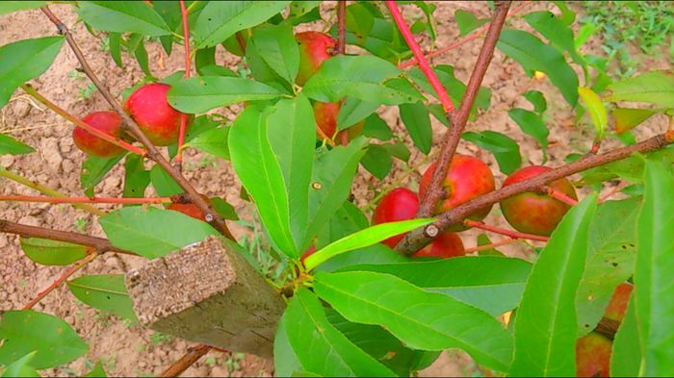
Width-wise, the wooden post at column 208, row 297 comes in at 5.4cm.
The maximum extent of the green leaf at column 416, row 315 is roughly 10.5cm.
The real-world width of the red fruit at column 462, row 185 is close to 5.2cm.
